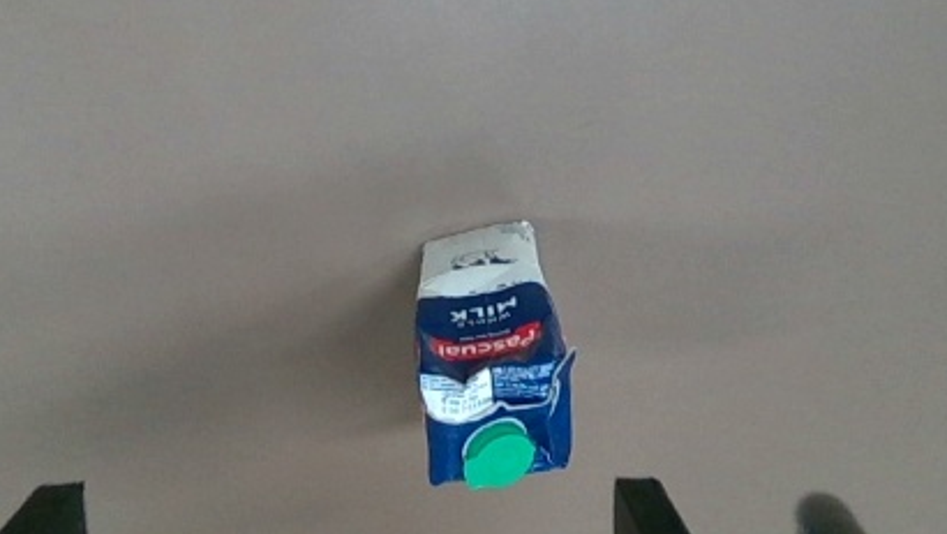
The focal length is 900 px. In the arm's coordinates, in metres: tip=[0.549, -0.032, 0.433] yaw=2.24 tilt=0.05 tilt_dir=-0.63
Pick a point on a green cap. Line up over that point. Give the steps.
Green cap: pixel (500, 454)
Where the gripper would land: (416, 175)
Error right in the image ≈ 0.043 m
Error up in the image ≈ -0.103 m
Image right, in the arm's axes = (cos(yaw), sin(yaw)) = (cos(2.24), sin(2.24)) = (-0.620, 0.784)
Image up, in the arm's axes = (-sin(yaw), cos(yaw)) = (-0.784, -0.620)
Move = error right * image right + error up * image up = 0.043 * (-0.620, 0.784) + (-0.103) * (-0.784, -0.620) = (0.054, 0.098) m
Target = tip + move = (0.549, -0.032) + (0.054, 0.098) = (0.603, 0.066) m
Length of the move = sqrt(0.054^2 + 0.098^2) = 0.112 m
Lined up to begin with (within 0.02 m)? 0.112 >= 0.02, so no
